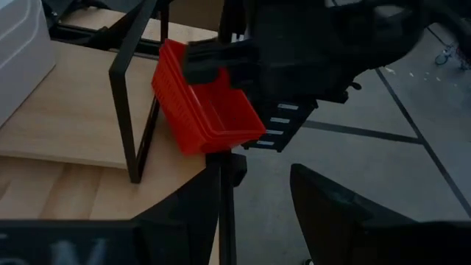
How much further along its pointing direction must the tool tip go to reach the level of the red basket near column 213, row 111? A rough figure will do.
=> 29 centimetres
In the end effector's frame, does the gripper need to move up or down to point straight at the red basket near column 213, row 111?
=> down
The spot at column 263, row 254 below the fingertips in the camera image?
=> yes
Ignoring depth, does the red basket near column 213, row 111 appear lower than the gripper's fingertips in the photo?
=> no
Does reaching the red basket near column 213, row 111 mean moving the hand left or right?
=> left
